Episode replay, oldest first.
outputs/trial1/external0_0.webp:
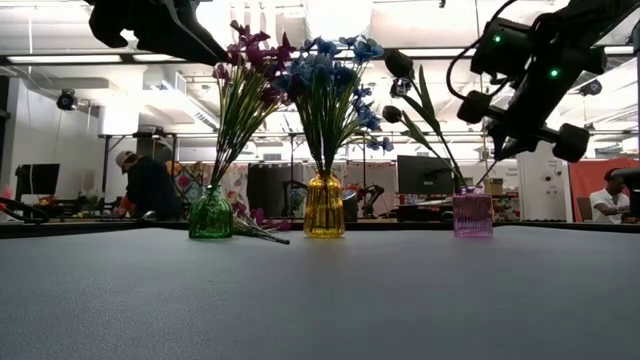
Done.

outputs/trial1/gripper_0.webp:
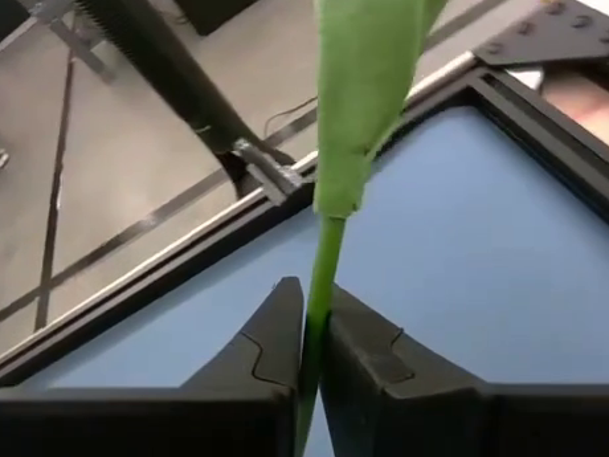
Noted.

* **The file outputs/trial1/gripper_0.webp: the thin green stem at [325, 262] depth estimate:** 0.09 metres.
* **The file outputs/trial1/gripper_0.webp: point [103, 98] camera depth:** 2.49 metres.
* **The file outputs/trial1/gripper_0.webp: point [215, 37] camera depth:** 2.32 metres.
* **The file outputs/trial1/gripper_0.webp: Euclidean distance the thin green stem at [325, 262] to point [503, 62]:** 0.23 metres.
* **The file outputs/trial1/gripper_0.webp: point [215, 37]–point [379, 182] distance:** 2.35 metres.
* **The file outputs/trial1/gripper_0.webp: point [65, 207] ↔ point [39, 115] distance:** 1.19 metres.
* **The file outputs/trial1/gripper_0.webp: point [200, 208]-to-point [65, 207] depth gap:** 0.46 metres.
